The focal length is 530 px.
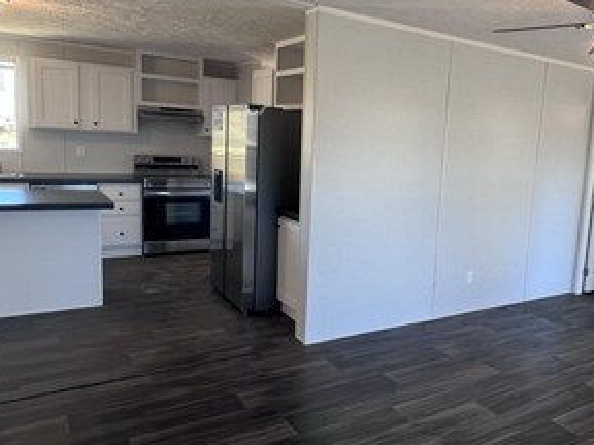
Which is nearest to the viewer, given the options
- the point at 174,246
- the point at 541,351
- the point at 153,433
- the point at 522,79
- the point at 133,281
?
the point at 153,433

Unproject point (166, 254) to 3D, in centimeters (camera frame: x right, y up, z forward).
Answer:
(-147, -38, 696)

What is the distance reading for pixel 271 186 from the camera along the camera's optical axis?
4.60 metres

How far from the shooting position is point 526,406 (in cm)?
307

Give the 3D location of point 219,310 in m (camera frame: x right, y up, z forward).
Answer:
(-0.61, -0.77, 4.97)

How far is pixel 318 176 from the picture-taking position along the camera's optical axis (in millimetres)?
3887

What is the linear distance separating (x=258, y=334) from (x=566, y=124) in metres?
3.59

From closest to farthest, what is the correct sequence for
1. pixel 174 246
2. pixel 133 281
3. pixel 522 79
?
pixel 522 79
pixel 133 281
pixel 174 246

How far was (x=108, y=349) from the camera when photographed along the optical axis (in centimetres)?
414

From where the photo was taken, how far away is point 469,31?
388 cm

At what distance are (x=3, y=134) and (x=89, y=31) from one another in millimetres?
1804

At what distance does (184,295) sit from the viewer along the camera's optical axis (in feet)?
17.7

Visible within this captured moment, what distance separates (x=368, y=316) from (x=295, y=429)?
1479 mm

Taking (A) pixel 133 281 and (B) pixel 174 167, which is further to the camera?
(B) pixel 174 167

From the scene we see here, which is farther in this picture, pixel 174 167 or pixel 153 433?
pixel 174 167

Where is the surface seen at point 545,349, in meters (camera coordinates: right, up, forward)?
(2.00, -1.02, 3.90)

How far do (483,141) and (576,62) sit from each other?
1386 millimetres

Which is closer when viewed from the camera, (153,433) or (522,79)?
(153,433)

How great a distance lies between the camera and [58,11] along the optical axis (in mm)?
4842

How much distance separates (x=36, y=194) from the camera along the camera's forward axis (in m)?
5.09

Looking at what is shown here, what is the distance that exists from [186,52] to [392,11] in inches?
146

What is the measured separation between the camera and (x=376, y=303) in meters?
4.29

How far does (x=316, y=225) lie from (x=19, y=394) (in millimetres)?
2002
